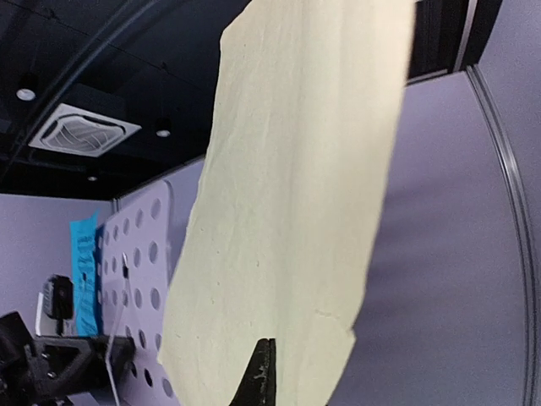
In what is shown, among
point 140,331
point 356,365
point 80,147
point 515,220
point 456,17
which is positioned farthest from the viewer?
point 80,147

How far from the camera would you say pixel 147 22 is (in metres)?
1.824

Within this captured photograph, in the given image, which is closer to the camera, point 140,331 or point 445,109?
point 140,331

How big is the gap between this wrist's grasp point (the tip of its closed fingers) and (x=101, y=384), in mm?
302

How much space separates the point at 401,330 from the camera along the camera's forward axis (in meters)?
0.560

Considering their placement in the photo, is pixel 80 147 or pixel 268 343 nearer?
pixel 268 343

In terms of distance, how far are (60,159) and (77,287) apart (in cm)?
340.3

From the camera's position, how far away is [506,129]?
0.441 metres

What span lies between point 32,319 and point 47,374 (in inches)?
25.73

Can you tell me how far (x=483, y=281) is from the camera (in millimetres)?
487

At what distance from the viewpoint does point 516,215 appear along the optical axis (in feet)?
1.487

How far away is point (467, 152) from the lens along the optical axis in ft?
1.685

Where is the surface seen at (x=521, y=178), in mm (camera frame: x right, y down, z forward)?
(516, -47, 440)

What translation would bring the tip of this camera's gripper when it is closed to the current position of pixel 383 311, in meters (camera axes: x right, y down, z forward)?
(0.249, 0.195, 0.489)

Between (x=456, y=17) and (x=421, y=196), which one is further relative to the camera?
(x=456, y=17)

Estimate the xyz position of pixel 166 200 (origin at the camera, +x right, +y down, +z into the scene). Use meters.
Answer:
(-0.106, -0.001, 0.276)

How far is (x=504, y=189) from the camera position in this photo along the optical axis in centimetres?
47.6

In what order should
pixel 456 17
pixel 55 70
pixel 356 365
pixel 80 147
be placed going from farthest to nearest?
pixel 80 147, pixel 55 70, pixel 456 17, pixel 356 365

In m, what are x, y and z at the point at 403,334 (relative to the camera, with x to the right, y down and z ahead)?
(0.297, 0.300, 0.557)

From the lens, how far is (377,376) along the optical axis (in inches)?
22.56

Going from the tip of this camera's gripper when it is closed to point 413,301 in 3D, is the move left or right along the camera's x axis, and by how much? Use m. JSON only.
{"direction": "right", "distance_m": 0.310}

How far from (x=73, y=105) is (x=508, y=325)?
2928mm

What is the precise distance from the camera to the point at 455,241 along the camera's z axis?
0.523 meters

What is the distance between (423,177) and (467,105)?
0.199 meters

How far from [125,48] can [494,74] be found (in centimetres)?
252.4

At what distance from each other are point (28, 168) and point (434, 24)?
474.5cm

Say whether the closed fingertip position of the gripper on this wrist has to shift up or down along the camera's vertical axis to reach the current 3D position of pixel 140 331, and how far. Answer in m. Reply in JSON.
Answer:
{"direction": "down", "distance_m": 0.085}
